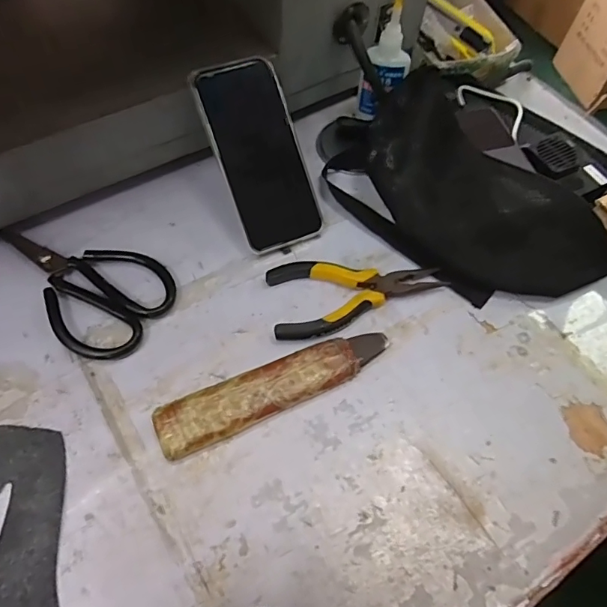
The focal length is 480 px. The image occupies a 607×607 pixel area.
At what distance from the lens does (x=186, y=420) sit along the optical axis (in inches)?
13.75

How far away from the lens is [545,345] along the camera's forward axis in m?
0.41

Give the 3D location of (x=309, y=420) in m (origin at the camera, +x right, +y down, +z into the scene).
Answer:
(0.005, 0.091, 0.371)

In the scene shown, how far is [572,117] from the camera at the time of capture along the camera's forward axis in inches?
21.97

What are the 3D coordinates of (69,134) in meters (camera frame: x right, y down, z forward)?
(-0.195, -0.141, 0.397)

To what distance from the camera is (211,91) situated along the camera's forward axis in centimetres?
41.5

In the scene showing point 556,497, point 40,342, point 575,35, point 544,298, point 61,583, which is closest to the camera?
point 61,583

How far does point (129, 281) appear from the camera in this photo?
0.43 metres

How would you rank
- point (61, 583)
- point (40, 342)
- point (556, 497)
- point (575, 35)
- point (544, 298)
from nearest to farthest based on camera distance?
1. point (61, 583)
2. point (556, 497)
3. point (40, 342)
4. point (544, 298)
5. point (575, 35)

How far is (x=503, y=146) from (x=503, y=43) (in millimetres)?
182

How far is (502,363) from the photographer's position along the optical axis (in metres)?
0.40

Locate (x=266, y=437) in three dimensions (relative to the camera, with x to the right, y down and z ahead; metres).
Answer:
(-0.028, 0.102, 0.363)

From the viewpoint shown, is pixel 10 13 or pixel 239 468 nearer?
pixel 239 468

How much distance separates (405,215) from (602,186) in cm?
20.8

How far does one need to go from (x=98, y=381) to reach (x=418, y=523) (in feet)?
0.87

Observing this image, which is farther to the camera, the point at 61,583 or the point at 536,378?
the point at 536,378

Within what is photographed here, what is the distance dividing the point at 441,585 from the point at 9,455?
317 millimetres

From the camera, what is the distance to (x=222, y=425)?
349mm

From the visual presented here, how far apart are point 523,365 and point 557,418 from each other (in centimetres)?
4.8

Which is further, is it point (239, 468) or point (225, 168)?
point (225, 168)

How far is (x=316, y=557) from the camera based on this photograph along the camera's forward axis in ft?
1.06

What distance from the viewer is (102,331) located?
15.71 inches

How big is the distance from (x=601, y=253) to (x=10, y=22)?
59.9 cm
